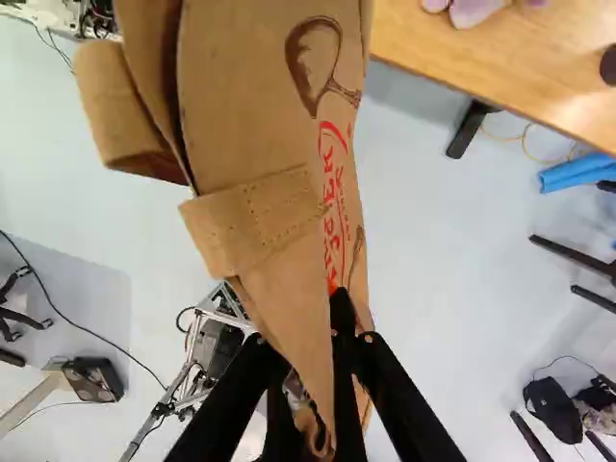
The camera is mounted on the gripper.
Distance of the surface at (66, 141) from the lens, in centimeters?
Answer: 110.9
Length of the straight line joining the surface at (546, 339) and the surface at (407, 167), in centimeters?
Answer: 136.0
For this image, is the camera closer to the surface at (546, 339) or not, when compared with the surface at (551, 182)?
Answer: no
Is the separation between the surface at (484, 152) and the camera under 40 cm?
Answer: no
Is the surface at (103, 346) further back in the scene than the surface at (407, 167)?
Answer: yes
Please tell me the depth of the surface at (383, 197) as seen from the camera. Answer in centimeters.
Answer: 112.2
